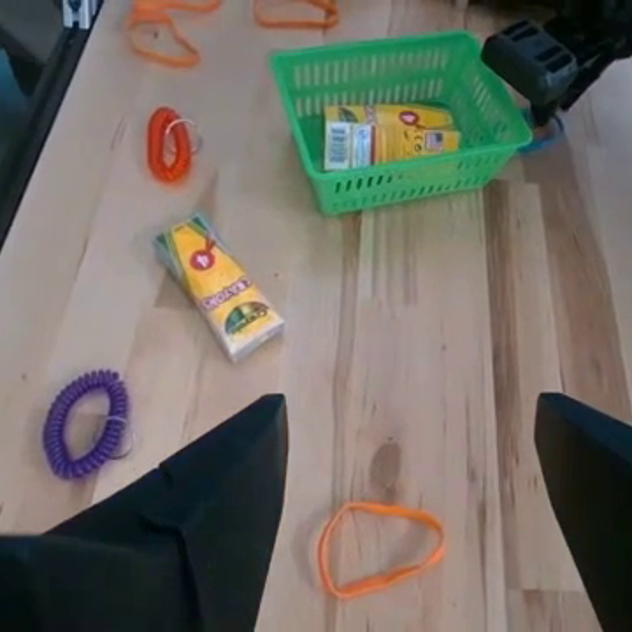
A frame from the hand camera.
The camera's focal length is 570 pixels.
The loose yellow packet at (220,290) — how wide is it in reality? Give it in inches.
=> About 1.5 inches
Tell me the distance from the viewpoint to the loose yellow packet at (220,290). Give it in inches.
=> About 13.4 inches
